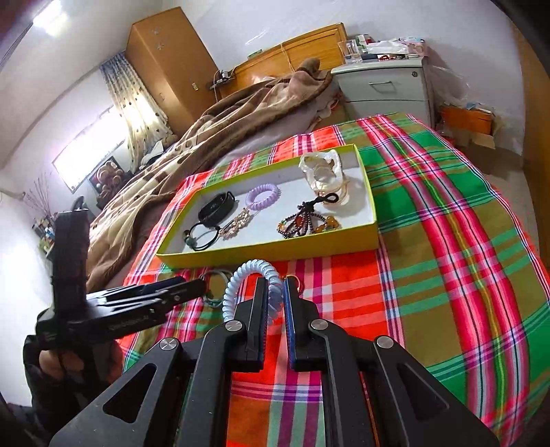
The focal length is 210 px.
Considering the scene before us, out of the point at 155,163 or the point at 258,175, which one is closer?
the point at 258,175

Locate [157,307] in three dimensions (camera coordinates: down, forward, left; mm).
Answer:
(57, 133, 86)

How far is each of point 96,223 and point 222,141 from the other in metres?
1.203

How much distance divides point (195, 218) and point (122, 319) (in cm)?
24.9

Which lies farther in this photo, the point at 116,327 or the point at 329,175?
the point at 329,175

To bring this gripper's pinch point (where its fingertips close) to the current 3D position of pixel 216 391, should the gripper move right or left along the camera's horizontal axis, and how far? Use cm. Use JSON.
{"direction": "left", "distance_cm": 1.7}

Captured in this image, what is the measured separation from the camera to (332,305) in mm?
156

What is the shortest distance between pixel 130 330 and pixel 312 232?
18.1 cm

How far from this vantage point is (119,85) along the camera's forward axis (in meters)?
1.549

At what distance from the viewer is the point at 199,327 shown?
19.0 cm

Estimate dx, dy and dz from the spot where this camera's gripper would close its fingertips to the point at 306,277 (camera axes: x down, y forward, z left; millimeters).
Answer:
(5, 55, -28)

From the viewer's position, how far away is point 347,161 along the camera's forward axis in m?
0.261

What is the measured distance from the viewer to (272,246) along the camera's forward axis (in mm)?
188

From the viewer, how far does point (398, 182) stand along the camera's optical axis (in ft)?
0.685

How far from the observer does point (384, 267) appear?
0.509ft

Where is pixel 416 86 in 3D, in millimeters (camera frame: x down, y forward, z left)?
(-533, 506, -528)

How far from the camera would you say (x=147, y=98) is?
1.849m

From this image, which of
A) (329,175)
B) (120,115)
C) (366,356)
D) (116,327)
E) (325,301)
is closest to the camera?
(366,356)

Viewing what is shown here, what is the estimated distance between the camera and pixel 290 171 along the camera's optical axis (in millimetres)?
295

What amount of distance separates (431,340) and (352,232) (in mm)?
105

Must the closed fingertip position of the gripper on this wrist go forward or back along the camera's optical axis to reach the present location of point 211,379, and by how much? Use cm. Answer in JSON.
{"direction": "back", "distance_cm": 8.0}

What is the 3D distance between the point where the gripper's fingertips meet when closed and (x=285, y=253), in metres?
0.068

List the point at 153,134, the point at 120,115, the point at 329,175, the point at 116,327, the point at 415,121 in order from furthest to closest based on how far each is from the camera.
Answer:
the point at 153,134, the point at 120,115, the point at 415,121, the point at 329,175, the point at 116,327

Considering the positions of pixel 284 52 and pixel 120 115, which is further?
pixel 120 115

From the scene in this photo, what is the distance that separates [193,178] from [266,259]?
375mm

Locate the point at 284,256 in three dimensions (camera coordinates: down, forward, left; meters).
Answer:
(0.024, 0.200, -0.010)

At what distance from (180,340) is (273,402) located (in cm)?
12.3
